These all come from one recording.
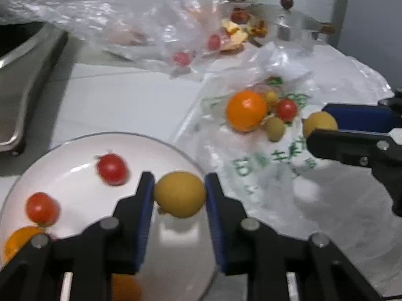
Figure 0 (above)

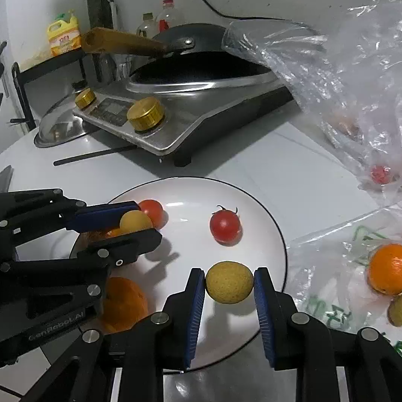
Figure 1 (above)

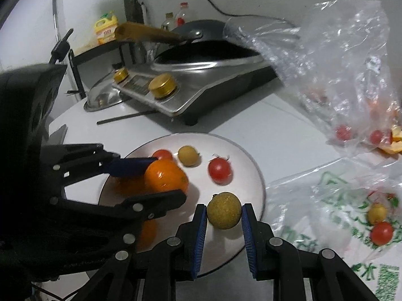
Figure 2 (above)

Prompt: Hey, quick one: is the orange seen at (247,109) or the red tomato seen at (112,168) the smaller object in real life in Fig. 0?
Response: The red tomato

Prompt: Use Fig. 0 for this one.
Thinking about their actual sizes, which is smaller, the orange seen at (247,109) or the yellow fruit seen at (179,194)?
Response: The yellow fruit

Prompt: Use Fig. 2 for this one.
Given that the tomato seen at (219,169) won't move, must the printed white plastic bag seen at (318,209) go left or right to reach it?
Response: Left

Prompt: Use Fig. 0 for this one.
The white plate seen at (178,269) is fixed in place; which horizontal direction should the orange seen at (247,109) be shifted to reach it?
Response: Left

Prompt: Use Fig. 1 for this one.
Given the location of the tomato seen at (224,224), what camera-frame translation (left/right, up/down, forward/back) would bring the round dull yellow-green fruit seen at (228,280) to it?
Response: Left by 0.3 centimeters / up by 2.5 centimeters / forward by 7.6 centimeters

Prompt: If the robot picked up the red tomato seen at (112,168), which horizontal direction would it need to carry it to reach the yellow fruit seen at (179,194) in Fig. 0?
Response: Right

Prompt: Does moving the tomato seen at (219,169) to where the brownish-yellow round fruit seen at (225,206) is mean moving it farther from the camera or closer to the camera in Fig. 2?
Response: Closer

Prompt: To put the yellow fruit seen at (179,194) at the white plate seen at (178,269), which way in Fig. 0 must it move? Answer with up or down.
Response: Down

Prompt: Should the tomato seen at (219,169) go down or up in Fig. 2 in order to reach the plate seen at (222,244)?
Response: Down

